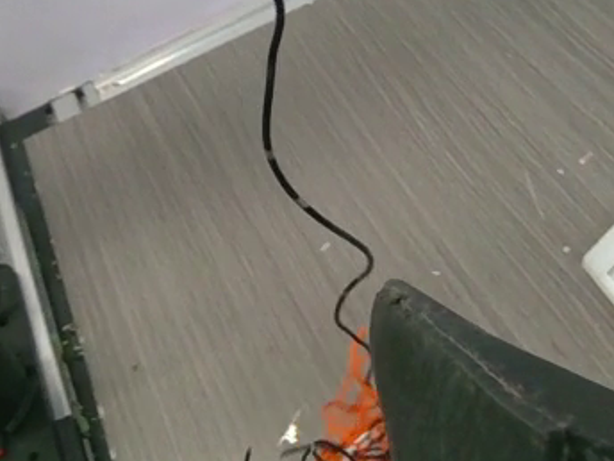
- Could you estimate how far point (432, 52) is from the camera? Report lengths in mm.
- 572 mm
- distance from camera to point (50, 318)? Report lengths in mm.
- 505 mm
- Need the farther of point (400, 404) and point (311, 54) from the camera.
- point (311, 54)
- I need to know which of point (261, 88) and point (457, 218) is farther from the camera.
- point (261, 88)
- distance camera point (127, 109)
Report lengths in mm.
- 600 mm
